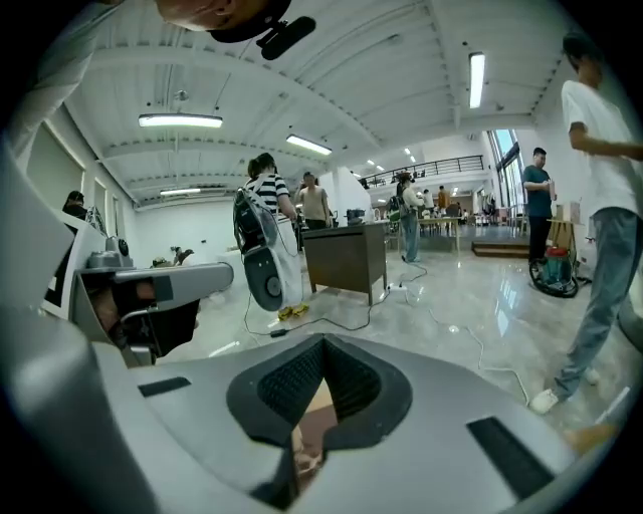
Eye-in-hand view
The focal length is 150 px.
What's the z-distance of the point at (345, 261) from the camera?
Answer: It's 54.9 inches away.
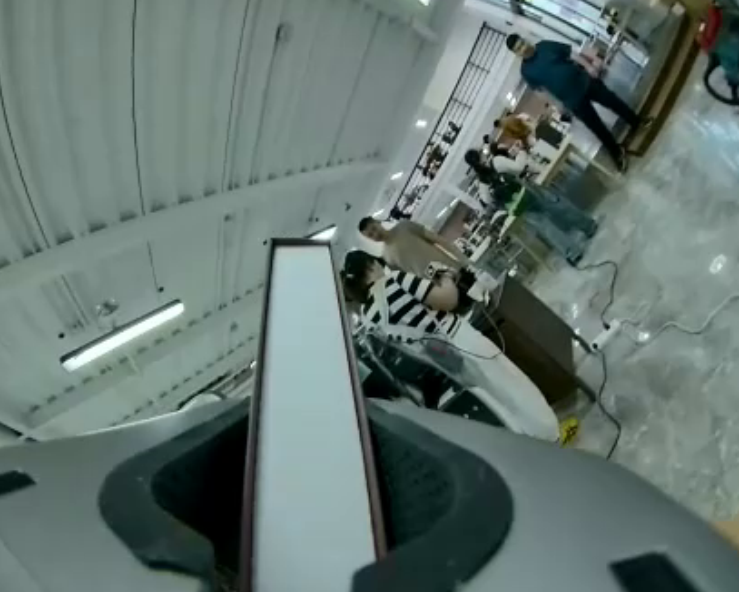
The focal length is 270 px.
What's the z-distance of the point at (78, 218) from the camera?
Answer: It's 43.0 inches away.
